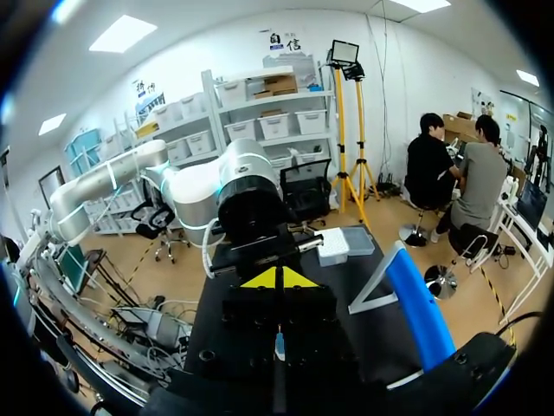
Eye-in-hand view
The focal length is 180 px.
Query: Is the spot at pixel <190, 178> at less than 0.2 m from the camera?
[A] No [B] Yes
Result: A
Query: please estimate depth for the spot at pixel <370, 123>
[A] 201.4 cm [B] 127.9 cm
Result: A
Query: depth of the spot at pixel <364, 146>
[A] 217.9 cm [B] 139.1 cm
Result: A
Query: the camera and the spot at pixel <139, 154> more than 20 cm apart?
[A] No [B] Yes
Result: B
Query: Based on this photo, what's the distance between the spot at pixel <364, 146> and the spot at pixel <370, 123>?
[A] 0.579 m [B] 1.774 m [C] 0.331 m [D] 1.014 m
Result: C
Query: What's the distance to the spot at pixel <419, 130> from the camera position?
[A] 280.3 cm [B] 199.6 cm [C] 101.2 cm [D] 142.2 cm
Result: B
